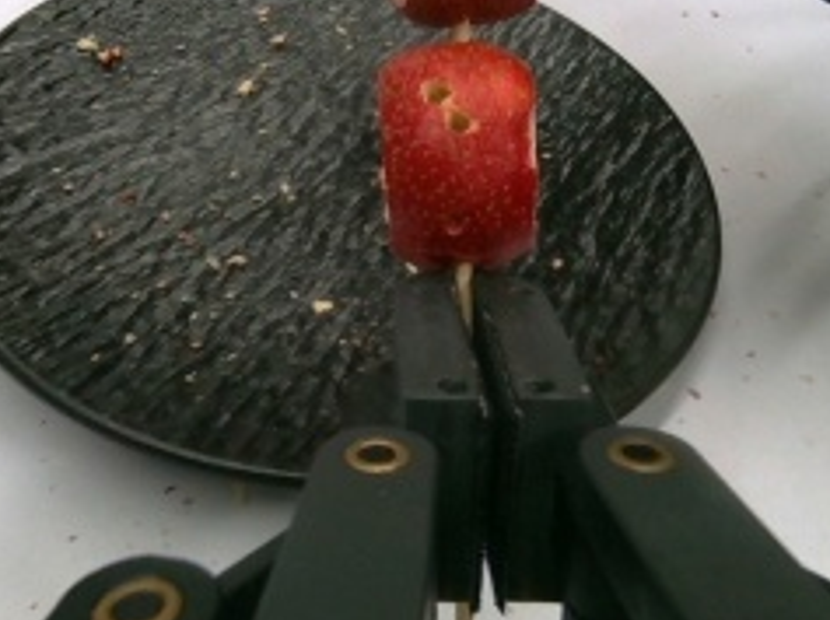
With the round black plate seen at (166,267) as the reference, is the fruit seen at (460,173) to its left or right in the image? right
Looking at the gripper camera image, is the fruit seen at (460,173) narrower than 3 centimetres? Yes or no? yes
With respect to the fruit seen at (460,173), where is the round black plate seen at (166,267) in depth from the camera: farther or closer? farther
